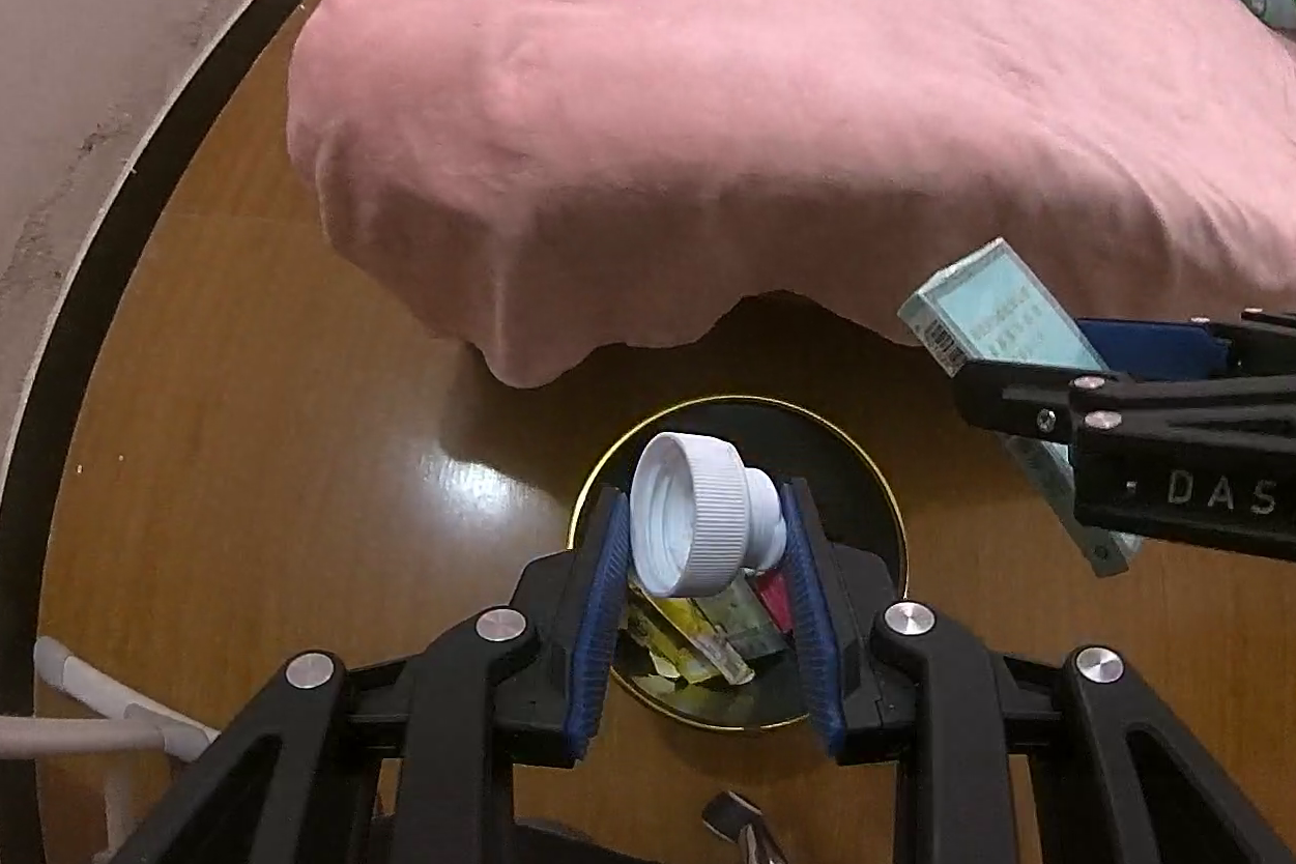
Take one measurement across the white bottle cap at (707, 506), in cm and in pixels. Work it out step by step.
Physical size ≈ 3.0 cm
Opposite edges: (703, 435), (712, 594)
Apparent size = sqrt((712 - 703)^2 + (594 - 435)^2) = 159 px
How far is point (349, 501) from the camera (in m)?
0.598
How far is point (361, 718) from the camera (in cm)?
6.1
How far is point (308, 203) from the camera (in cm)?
76.2
